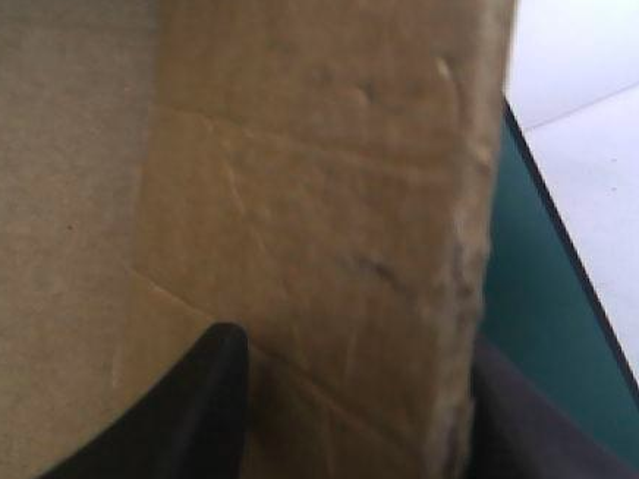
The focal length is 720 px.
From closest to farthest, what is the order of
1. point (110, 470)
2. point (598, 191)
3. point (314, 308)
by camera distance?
point (110, 470) < point (314, 308) < point (598, 191)

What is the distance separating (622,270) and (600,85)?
54mm

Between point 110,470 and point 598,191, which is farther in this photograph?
point 598,191

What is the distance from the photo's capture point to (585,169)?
0.210 metres

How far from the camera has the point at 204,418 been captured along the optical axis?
93 mm

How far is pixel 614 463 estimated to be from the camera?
82 mm

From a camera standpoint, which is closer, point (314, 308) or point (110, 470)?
point (110, 470)

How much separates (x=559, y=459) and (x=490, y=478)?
0.012m

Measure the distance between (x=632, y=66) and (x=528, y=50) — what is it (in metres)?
0.030

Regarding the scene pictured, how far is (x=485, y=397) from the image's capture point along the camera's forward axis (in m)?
0.096

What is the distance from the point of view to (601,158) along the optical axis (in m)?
0.210

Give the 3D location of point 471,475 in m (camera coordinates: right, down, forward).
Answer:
(0.021, 0.032, 0.102)

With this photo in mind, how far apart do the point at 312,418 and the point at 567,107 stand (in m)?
0.132

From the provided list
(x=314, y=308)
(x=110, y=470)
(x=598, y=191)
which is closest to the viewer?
(x=110, y=470)

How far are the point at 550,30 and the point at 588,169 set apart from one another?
1.66 inches

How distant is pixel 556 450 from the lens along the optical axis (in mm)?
84

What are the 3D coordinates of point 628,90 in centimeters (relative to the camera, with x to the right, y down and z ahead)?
(8.9, -4.3, 20.6)

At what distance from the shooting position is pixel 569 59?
20.6 cm

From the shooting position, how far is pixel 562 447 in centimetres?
8.5

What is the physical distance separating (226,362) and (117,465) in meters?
0.028

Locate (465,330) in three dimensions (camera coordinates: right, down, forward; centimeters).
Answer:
(2.0, 1.2, 10.0)

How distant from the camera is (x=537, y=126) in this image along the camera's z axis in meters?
0.210
